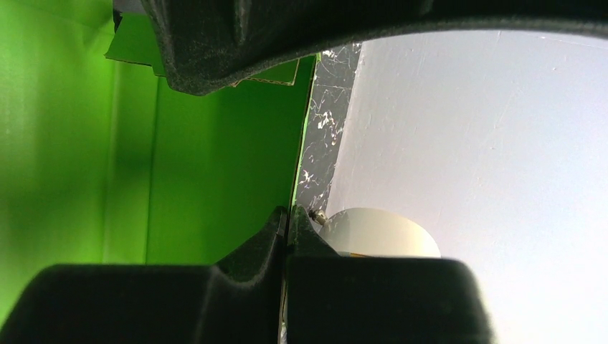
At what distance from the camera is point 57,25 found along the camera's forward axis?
105 millimetres

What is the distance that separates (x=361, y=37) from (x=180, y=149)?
0.389 ft

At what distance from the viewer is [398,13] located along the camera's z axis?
0.066m

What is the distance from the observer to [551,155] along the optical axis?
0.564 metres

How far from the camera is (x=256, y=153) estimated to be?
150 mm

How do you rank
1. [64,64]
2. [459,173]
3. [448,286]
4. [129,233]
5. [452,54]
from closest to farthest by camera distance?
[448,286], [64,64], [129,233], [452,54], [459,173]

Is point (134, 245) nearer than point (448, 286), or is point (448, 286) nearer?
point (448, 286)

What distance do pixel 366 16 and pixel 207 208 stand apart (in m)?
0.123

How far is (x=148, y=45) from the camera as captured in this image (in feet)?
0.386

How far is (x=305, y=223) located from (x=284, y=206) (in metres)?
0.033

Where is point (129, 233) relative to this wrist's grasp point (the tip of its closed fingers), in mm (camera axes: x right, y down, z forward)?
(-83, 13, 11)

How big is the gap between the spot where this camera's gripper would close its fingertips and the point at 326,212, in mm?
574

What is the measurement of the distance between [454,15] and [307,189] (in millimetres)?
442

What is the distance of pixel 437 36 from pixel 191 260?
601mm

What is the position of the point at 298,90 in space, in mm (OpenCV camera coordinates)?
(-3, -38, 140)

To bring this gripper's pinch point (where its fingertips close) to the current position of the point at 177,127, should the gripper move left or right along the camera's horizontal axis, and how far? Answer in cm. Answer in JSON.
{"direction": "left", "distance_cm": 5.7}

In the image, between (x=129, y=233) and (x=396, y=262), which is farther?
(x=129, y=233)

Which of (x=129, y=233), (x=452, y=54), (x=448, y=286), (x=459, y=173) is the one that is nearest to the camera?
(x=448, y=286)

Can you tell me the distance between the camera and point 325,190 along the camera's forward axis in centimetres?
63.3

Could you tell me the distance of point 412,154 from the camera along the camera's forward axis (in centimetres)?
64.3

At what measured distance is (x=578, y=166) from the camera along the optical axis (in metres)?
0.554

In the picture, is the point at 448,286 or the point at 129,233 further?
the point at 129,233

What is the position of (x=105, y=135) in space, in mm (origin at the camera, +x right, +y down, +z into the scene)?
(-87, -17, 134)

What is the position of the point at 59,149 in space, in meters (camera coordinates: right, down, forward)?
(-0.093, -0.010, 0.117)

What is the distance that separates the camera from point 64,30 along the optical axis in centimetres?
10.8

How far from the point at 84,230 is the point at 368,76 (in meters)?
0.590

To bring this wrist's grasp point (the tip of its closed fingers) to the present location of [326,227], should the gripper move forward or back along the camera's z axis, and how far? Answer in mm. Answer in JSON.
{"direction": "forward", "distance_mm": 392}
